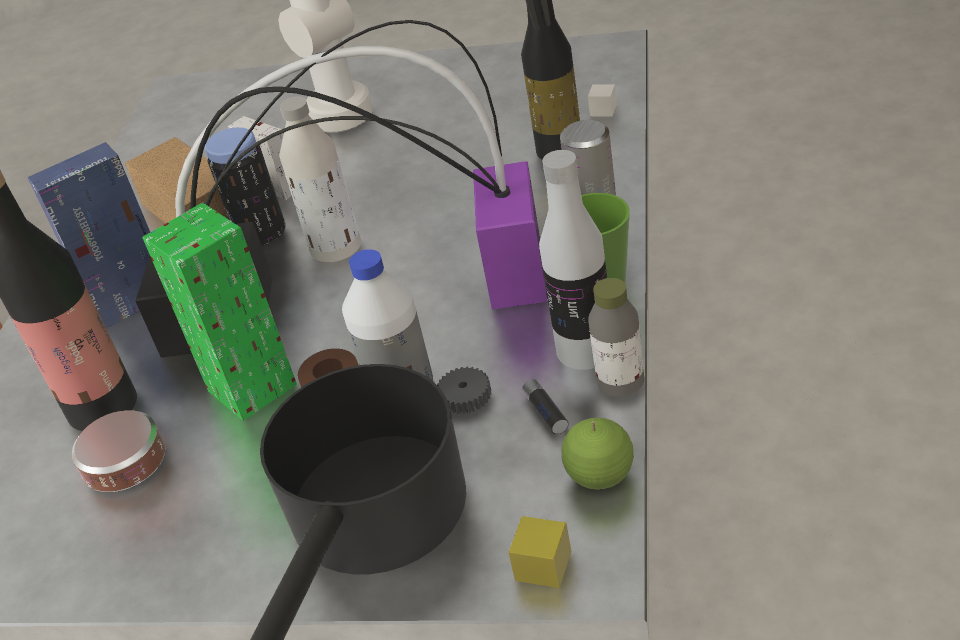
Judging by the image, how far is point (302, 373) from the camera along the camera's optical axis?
1228mm

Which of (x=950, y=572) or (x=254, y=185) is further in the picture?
(x=950, y=572)

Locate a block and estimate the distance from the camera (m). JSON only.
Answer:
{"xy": [540, 551], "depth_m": 0.980}

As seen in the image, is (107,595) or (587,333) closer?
(107,595)

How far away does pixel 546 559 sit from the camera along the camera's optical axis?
38.38 inches

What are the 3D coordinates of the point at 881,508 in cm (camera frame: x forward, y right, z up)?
(183.2, 61.6, -28.9)

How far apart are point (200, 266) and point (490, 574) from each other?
1.267ft

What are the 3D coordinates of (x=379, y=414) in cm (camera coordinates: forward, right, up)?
(114.2, -9.6, -9.0)

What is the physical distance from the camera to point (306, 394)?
1100mm

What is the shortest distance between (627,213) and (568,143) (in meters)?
0.11

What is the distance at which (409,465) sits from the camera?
1.13 meters

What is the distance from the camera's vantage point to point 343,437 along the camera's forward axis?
115.0 cm

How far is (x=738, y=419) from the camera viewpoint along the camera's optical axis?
2019 millimetres

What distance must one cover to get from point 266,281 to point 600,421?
485 millimetres

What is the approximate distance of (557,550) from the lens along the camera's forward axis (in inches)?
38.57

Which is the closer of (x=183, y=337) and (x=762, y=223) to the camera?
(x=183, y=337)

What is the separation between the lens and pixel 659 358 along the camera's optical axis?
2163 mm

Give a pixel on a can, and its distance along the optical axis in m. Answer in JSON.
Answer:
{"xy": [118, 451], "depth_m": 1.160}

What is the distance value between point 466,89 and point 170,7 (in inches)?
109.65
